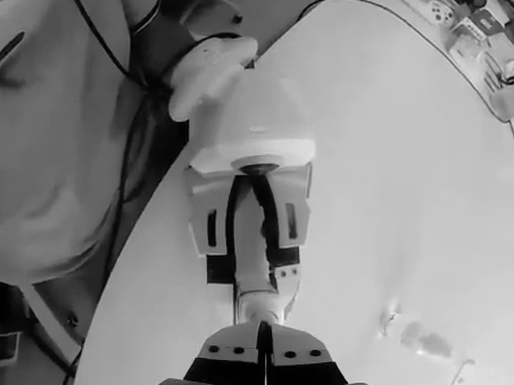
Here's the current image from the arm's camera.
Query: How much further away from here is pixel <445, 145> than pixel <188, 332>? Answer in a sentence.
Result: That's about 7.9 cm.
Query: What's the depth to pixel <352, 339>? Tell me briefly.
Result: 22.1 cm from the camera.
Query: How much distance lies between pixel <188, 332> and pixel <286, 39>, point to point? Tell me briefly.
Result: Looks like 36.7 cm.
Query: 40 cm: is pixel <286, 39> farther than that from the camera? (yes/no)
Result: no
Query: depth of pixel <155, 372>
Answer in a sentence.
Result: It's roughly 18.9 cm from the lens.
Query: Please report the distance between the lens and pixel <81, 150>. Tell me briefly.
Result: Maybe 19.6 cm.
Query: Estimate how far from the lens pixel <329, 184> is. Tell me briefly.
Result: 24.5 cm from the camera.
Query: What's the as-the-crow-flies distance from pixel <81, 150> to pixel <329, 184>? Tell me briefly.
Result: About 26.2 cm, straight-line.
